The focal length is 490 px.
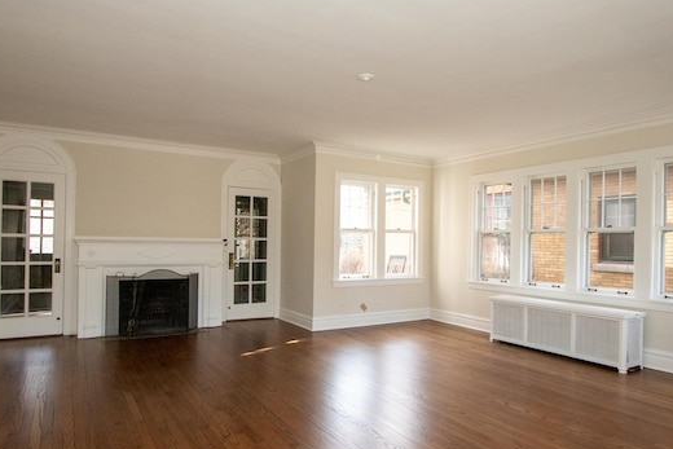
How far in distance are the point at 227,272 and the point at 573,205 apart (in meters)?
4.82

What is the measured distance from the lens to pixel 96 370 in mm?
4646

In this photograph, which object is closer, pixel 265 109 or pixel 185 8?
pixel 185 8

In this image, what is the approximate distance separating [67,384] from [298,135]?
3.71 m

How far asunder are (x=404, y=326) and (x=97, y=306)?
4117 millimetres

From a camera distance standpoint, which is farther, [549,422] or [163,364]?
[163,364]

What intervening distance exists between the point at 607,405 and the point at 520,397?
655mm

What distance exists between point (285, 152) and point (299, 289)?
2.05m

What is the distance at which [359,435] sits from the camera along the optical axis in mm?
3142

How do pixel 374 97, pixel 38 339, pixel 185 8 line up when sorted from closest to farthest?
pixel 185 8, pixel 374 97, pixel 38 339

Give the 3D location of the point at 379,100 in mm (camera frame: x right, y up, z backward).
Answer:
(416, 1180, -4668)

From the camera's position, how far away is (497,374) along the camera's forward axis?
4.60 meters

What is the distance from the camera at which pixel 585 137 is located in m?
5.57

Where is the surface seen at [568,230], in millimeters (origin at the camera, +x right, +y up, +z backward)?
(2781, -78, -5717)

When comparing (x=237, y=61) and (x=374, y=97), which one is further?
(x=374, y=97)

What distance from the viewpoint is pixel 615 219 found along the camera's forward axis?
533cm

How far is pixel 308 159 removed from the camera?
22.9 feet

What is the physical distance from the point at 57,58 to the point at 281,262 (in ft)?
14.5

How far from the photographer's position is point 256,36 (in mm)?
3332

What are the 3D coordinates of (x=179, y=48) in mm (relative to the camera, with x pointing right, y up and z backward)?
(-1115, 1249, -3559)

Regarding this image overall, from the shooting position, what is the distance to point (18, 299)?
19.9 ft

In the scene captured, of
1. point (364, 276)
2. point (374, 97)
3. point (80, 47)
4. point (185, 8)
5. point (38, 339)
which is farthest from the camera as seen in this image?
point (364, 276)

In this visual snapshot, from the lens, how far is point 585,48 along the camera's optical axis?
3381 mm
